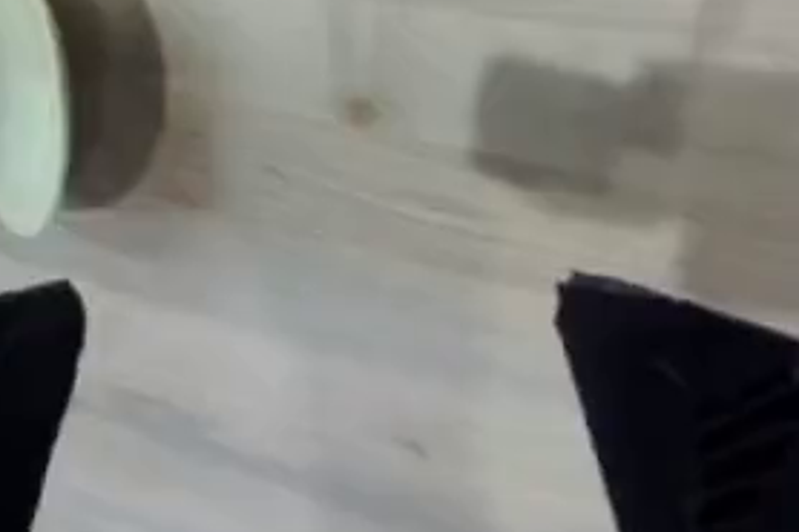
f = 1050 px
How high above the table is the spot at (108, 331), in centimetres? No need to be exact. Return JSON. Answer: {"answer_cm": 0}
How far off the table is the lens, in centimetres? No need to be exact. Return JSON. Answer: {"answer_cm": 34}
